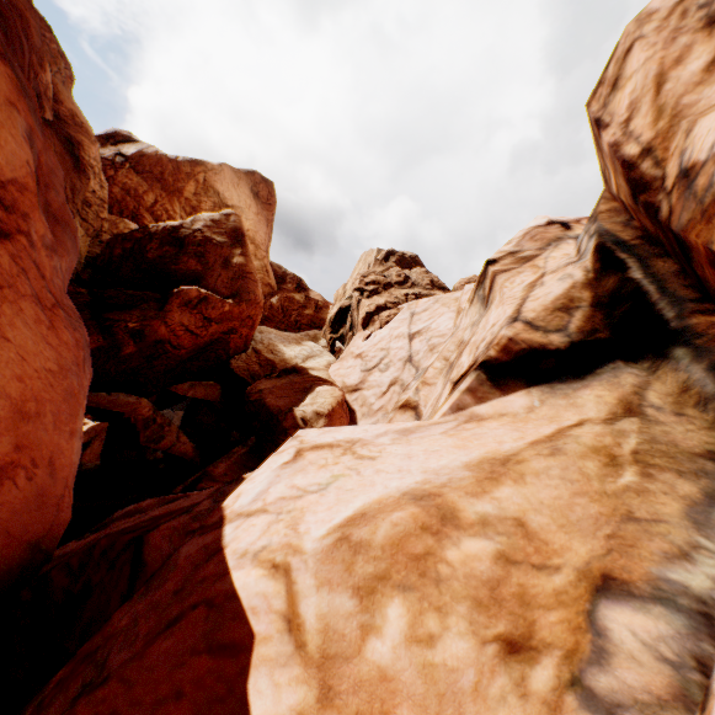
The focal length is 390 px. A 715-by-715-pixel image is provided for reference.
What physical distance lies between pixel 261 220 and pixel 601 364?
43.2 meters

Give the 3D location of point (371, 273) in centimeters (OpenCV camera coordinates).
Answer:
(116, -723, 3368)

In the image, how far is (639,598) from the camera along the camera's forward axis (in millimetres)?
3609

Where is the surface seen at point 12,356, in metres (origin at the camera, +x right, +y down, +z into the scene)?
(-5.85, -0.03, 6.66)

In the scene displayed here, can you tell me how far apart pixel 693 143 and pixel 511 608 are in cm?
581

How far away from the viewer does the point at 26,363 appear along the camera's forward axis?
702 centimetres

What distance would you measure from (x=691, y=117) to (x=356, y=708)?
25.3 feet

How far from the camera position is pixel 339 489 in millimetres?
5270

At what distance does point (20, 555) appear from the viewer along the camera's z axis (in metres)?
6.80

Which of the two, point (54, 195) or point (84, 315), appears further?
point (84, 315)

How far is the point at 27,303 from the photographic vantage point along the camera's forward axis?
24.4ft

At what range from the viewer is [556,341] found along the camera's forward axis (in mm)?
6577

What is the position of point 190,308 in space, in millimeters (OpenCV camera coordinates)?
(-9562, -2838, 22392)

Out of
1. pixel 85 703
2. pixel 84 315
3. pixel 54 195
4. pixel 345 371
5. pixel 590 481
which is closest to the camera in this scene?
pixel 85 703

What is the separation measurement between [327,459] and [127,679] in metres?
3.29

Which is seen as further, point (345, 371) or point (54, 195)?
point (345, 371)

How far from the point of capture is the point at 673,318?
19.4 ft

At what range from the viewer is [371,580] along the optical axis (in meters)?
3.92

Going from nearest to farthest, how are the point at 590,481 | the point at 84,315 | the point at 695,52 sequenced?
the point at 590,481 → the point at 695,52 → the point at 84,315

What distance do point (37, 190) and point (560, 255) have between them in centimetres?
1144

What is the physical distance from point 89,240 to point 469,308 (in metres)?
28.0

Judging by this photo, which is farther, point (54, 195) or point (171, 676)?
point (54, 195)

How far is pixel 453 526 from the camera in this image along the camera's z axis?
14.1ft
